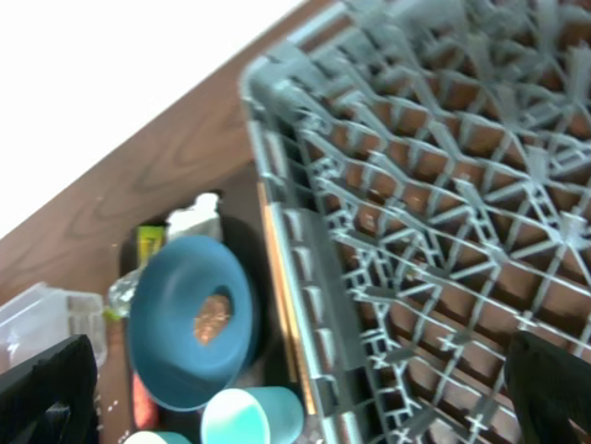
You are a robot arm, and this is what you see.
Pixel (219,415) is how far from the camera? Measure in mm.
Roughly 391 mm

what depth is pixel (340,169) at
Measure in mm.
Roughly 445 mm

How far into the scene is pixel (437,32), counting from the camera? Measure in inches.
Roughly 16.3 in

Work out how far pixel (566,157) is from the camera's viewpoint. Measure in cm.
Roughly 32.6 cm

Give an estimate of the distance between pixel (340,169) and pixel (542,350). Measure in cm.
Roughly 37.4 cm

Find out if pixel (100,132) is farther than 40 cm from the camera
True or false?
True

